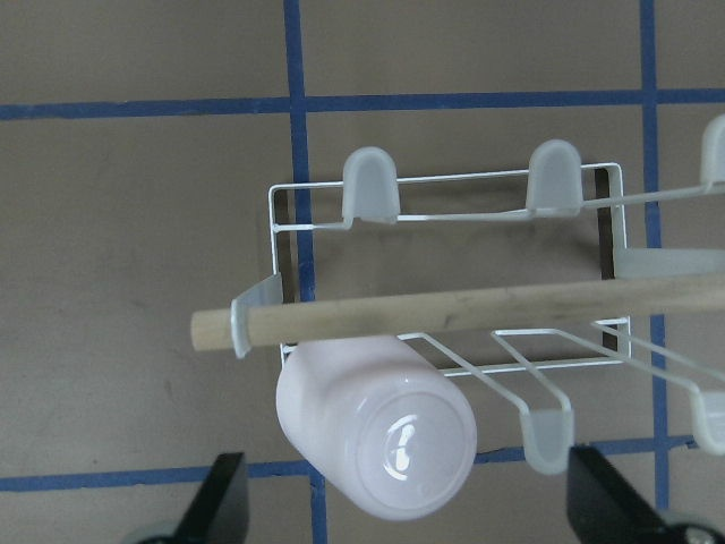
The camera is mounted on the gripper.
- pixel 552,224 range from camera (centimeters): 35
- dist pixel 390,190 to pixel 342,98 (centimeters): 17
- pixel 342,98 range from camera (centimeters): 34
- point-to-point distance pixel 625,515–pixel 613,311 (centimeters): 8
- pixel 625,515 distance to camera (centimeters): 11
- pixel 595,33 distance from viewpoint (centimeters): 34
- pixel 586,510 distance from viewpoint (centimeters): 13
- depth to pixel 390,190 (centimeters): 19
